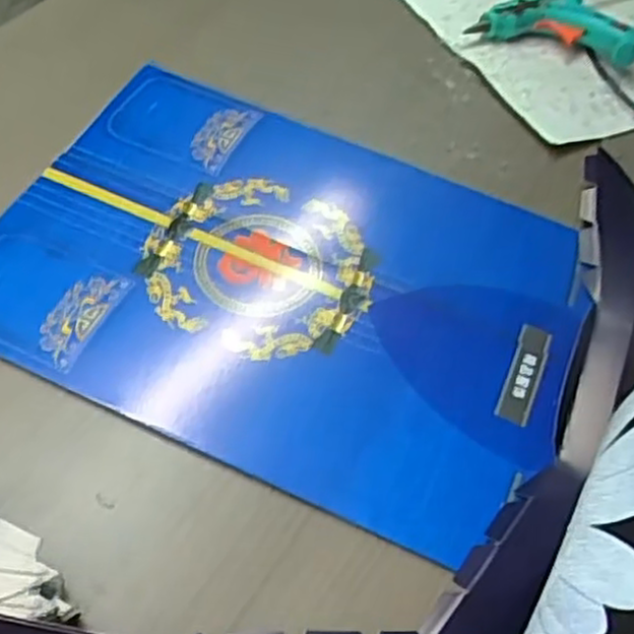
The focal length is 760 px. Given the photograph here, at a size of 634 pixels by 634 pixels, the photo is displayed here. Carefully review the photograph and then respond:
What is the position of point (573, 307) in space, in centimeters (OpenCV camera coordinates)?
(16.9, -0.6, 52.1)

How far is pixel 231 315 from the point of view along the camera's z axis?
1.548 feet

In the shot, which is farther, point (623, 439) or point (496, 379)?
point (496, 379)

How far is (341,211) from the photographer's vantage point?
1.778 feet

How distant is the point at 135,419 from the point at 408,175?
0.29m

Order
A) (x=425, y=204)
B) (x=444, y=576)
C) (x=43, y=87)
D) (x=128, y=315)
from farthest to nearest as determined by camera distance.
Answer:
(x=43, y=87)
(x=425, y=204)
(x=128, y=315)
(x=444, y=576)

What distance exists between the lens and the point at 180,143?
0.57 meters

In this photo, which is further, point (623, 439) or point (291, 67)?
point (291, 67)

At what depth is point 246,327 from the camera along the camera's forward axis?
18.38 inches

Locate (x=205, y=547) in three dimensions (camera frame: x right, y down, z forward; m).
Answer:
(-0.058, 0.121, 0.389)

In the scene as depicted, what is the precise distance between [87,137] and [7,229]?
0.11 metres

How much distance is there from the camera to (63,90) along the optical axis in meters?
0.65

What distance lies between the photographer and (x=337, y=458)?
1.400ft

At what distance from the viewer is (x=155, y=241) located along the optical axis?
1.648 feet

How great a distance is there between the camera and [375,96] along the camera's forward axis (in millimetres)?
634

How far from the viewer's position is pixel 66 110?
64.6 cm

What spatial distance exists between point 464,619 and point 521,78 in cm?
48.3

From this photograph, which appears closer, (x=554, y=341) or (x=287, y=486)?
(x=287, y=486)

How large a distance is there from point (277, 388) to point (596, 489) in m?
0.19

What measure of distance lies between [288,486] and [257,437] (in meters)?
0.03

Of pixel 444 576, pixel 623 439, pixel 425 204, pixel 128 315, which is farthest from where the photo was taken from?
pixel 425 204

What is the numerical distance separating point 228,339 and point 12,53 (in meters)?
0.34

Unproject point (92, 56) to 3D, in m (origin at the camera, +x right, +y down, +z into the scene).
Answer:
(-0.192, -0.221, 0.658)
